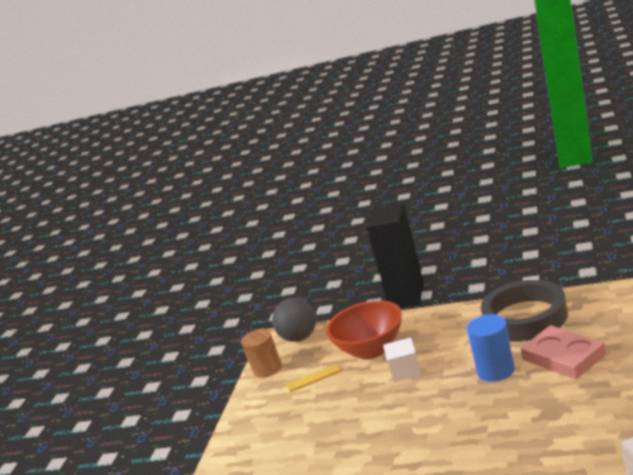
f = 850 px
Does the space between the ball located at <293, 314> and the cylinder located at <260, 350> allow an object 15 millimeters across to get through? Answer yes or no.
Yes.
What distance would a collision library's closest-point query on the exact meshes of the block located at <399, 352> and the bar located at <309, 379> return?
61 millimeters.
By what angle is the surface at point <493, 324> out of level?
1°.
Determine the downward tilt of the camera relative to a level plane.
23°.
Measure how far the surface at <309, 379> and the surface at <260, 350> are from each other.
71 millimeters.
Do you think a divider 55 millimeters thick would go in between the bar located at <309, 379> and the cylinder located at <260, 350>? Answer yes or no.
No.
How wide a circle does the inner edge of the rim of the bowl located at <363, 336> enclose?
85 millimeters.
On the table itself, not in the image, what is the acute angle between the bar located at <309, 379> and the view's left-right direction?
16°.
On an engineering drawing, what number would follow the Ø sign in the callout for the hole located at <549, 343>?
26 millimeters.
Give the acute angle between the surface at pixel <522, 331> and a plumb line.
0°.
